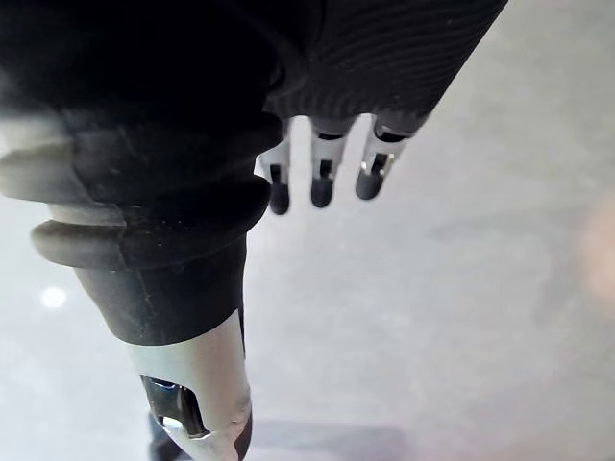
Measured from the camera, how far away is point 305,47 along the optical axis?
0.202 ft

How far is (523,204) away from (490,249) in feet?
0.22

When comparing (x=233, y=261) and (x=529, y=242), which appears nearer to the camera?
(x=233, y=261)

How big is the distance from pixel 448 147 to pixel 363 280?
0.19 meters

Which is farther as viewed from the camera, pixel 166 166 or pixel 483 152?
pixel 483 152

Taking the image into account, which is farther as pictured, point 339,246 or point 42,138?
point 339,246

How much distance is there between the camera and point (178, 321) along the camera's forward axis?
0.207ft

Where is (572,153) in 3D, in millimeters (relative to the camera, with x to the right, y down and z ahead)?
(321, -104, 333)

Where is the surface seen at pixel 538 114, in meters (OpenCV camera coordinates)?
(0.290, -0.153, 0.344)

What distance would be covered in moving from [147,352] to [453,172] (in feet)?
1.16

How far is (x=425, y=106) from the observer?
0.09 meters

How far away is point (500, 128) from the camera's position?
1.116 feet

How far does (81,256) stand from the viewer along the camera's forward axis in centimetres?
5.1

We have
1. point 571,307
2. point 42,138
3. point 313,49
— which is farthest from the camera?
point 571,307

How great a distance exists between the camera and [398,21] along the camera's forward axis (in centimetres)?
6.2

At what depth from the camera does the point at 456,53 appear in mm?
71

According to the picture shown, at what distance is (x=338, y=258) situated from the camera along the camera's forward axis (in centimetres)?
30.8

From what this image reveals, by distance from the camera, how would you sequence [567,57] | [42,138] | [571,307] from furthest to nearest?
1. [567,57]
2. [571,307]
3. [42,138]

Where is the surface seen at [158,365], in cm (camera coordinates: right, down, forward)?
(-3.3, 2.9, 6.8)

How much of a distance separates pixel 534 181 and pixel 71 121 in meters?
0.42

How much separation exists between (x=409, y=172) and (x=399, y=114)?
0.834ft

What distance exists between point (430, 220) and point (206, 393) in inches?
11.88

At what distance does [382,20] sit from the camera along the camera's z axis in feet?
0.20
